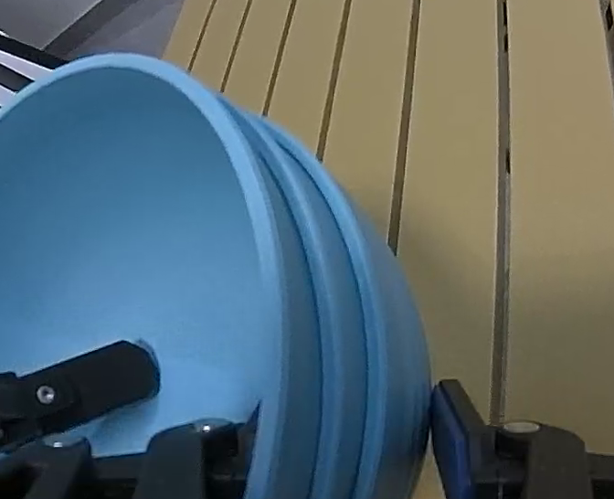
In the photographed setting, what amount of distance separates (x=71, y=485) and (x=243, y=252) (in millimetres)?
99

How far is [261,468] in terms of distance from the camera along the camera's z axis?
96 mm

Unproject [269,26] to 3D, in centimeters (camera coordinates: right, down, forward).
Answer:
(-3.1, -17.6, 51.4)

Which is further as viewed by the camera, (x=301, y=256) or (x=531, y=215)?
(x=531, y=215)

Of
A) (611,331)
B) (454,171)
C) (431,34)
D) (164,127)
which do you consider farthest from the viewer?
(431,34)

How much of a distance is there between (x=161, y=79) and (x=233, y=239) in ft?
0.177

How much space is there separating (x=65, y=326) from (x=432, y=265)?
0.567 feet

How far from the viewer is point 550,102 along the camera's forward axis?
29.9cm

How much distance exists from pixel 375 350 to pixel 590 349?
0.500 feet

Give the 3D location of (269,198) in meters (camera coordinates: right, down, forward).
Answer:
(-0.006, -0.008, 0.109)

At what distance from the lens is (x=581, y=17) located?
0.307 metres

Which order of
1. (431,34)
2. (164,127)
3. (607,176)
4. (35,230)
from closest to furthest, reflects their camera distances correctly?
(164,127)
(35,230)
(607,176)
(431,34)

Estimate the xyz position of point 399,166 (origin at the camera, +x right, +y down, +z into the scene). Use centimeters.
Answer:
(4.9, -4.3, 35.2)

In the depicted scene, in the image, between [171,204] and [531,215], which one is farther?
[531,215]

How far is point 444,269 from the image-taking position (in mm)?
302

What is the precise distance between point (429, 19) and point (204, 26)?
28.4cm

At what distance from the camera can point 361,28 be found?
429mm

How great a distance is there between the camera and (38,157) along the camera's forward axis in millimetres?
172

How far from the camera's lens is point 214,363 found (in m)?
0.185

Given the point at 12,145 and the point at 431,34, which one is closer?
the point at 12,145

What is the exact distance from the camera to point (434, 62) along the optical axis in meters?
0.366

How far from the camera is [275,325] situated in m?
0.102
